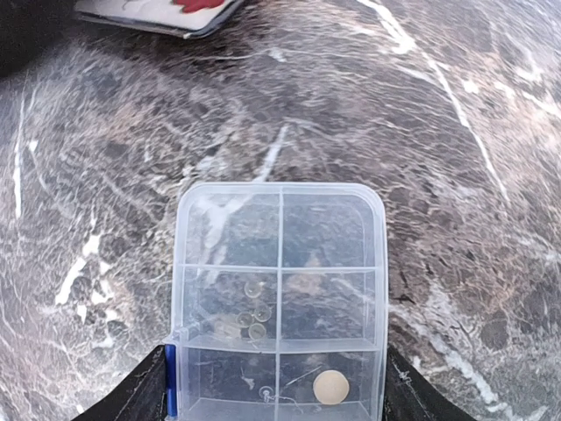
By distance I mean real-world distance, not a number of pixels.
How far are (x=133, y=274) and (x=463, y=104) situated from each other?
0.166m

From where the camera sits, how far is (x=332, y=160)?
11.6 cm

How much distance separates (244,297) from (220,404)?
0.136 ft

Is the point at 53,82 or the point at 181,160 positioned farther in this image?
the point at 53,82

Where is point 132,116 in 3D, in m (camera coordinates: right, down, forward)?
(-0.066, -0.045, 0.127)

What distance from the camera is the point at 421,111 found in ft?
0.391

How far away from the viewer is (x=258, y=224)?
0.110 meters

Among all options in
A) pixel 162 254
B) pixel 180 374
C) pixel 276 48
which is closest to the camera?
pixel 180 374

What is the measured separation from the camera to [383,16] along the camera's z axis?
0.135 m

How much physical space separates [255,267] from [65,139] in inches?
4.68

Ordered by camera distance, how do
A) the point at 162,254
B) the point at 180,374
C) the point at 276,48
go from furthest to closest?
the point at 276,48 > the point at 162,254 > the point at 180,374

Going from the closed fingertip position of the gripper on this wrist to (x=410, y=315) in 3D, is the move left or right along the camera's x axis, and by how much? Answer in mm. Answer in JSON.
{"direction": "right", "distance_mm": 51}

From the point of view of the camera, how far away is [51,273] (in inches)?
4.37

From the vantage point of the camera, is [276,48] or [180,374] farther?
[276,48]

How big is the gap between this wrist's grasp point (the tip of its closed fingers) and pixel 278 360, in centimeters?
0.2

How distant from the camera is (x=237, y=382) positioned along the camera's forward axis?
94mm

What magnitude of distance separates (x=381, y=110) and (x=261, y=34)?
72 mm

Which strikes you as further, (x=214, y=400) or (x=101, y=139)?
(x=101, y=139)

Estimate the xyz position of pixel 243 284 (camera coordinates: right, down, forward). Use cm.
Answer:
(-1.0, 2.6, 10.4)

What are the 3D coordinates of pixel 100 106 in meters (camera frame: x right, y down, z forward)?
(-0.088, -0.054, 0.131)

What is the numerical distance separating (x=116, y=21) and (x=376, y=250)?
0.554 feet

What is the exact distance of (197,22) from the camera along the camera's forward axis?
0.385 ft

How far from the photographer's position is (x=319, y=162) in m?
0.116

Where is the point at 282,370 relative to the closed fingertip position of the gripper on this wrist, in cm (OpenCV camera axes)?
(0.3, 0.3, 0.1)

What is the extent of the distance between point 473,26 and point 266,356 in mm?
211

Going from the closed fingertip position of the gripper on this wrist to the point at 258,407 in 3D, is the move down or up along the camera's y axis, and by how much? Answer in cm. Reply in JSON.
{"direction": "down", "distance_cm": 1.8}

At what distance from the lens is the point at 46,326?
0.344 feet
